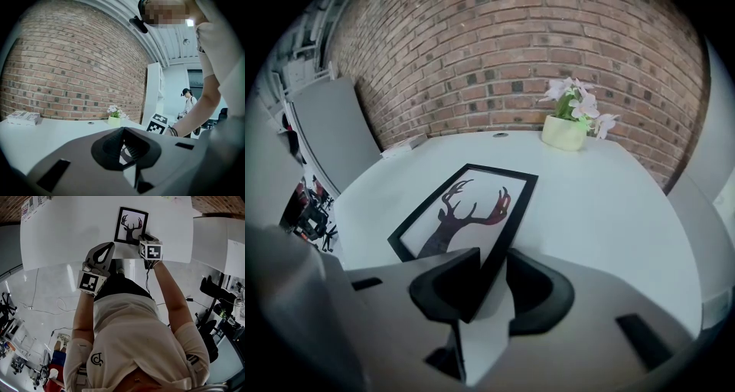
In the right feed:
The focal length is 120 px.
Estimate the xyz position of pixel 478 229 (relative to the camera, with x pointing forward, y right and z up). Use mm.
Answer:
(135, -17, -45)

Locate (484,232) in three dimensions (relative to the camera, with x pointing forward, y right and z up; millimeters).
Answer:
(132, -11, -48)

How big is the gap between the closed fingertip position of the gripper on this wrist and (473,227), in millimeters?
36

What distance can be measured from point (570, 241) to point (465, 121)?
0.59 meters

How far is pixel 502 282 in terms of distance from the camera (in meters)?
0.10

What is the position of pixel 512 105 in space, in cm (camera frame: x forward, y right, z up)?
(39.5, 7.7, 34.6)

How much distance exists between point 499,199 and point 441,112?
59.5cm

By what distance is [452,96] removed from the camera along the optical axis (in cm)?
41.9

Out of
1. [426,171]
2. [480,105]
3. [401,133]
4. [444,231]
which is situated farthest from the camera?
[401,133]

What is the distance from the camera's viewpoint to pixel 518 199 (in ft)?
0.51

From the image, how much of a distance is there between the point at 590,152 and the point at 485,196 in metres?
0.32

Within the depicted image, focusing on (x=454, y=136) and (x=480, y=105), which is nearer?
(x=480, y=105)

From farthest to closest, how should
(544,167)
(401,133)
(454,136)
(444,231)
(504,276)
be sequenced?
(401,133) > (454,136) > (544,167) > (444,231) > (504,276)

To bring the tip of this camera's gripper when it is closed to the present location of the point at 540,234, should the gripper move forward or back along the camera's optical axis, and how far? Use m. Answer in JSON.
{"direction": "forward", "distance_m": 0.022}

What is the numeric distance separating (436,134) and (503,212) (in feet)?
2.19

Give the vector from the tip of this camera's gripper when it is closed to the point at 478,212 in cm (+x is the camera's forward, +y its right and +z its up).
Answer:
(4.1, -1.2, 2.7)

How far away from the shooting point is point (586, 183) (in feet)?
0.57

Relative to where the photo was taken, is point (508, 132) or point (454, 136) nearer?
point (508, 132)

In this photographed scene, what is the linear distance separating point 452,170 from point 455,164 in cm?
2.6

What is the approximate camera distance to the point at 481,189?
17.4 cm

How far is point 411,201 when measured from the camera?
205 mm

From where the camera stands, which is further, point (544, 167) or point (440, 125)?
point (440, 125)

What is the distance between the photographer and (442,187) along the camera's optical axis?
0.19m

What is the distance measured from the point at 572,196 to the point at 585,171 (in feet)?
0.30

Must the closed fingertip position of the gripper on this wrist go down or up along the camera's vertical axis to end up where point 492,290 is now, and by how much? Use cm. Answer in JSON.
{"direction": "down", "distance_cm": 4.1}

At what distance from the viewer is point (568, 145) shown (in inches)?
10.00

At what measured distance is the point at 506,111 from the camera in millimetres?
417
